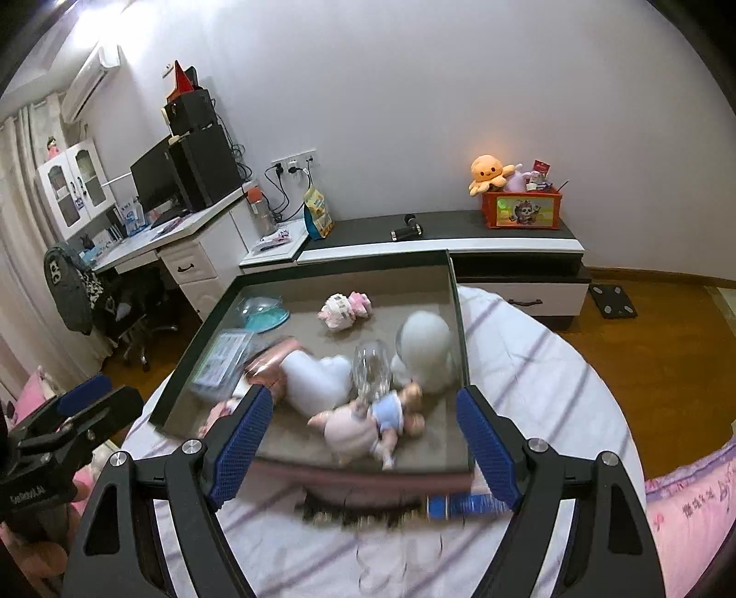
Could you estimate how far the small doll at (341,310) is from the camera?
30.5cm.

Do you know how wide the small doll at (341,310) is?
About 5.6cm.

